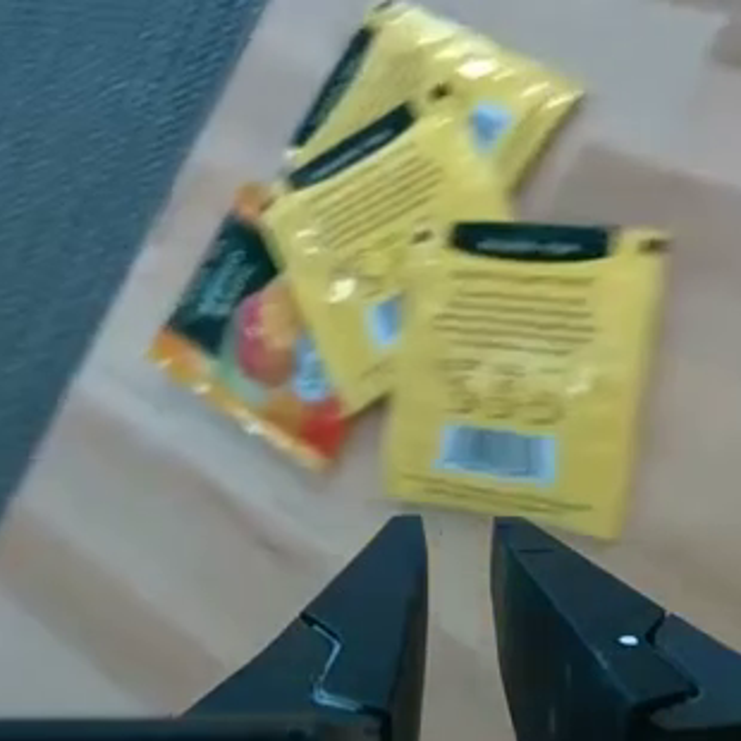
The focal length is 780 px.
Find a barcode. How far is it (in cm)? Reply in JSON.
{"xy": [510, 455], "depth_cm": 19.9}
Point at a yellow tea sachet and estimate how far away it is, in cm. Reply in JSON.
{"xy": [414, 49], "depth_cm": 23.3}
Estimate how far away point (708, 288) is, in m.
0.19
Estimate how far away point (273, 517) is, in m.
0.23
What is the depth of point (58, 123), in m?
0.30
